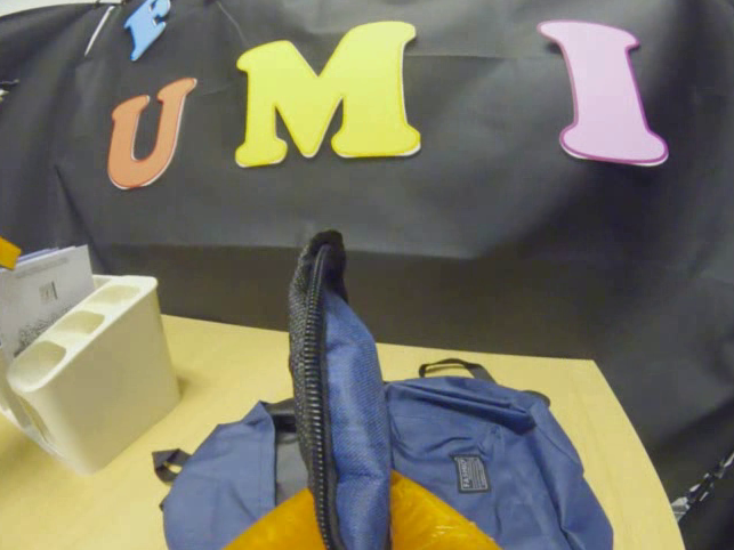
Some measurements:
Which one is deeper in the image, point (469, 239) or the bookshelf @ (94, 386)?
Point (469, 239).

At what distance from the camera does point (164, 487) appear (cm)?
~29.7 cm.

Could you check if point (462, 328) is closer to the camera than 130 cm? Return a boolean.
True

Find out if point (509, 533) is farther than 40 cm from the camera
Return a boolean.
False

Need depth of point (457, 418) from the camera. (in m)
~0.363 m.

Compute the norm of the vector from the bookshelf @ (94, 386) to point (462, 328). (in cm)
~56.6 cm.

